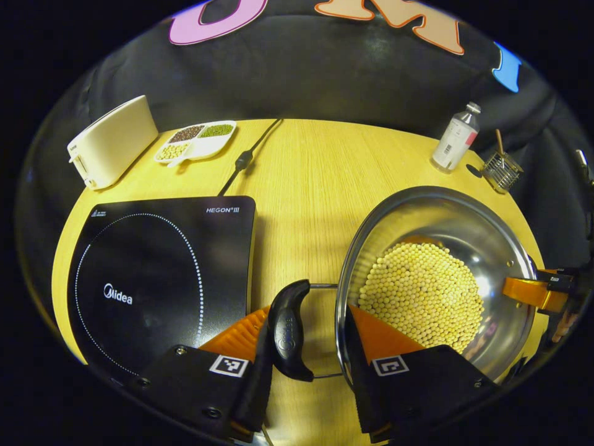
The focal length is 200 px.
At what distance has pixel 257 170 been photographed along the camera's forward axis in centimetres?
28.4

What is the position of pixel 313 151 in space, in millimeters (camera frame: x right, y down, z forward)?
(27, -140, 320)

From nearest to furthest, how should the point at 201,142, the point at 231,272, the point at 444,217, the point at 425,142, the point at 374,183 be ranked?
the point at 231,272 < the point at 444,217 < the point at 374,183 < the point at 201,142 < the point at 425,142

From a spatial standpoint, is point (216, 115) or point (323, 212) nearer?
point (323, 212)

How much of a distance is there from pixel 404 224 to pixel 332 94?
37.1 centimetres

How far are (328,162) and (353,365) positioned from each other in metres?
0.301

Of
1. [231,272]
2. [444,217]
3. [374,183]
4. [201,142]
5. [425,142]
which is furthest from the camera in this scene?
[425,142]

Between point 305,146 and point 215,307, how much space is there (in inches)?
12.30

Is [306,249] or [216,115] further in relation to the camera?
[216,115]

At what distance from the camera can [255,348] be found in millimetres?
85

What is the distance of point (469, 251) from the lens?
0.178m

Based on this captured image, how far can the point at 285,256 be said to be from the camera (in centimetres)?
20.2

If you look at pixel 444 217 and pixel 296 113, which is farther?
pixel 296 113

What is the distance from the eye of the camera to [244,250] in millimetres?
154

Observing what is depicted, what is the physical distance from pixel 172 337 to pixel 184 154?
320mm

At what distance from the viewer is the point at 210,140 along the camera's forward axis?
32.1cm

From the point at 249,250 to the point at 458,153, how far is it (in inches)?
15.70

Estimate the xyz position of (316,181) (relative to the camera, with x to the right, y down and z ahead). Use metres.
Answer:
(0.027, -0.066, 0.273)

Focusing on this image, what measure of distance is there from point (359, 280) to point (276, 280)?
3.11 inches

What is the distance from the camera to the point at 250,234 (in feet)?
0.537

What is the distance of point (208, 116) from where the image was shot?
406mm

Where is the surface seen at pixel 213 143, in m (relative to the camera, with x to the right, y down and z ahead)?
(-0.157, -0.165, 0.315)

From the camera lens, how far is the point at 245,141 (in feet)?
1.103
